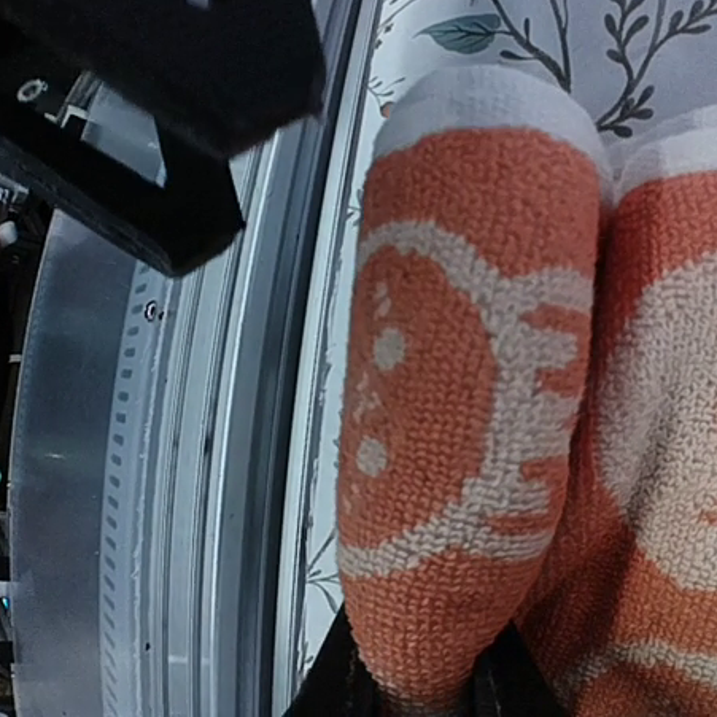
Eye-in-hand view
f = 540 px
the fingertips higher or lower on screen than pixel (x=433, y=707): higher
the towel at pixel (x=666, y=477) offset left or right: 0.034 m right
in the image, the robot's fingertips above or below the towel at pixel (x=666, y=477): below
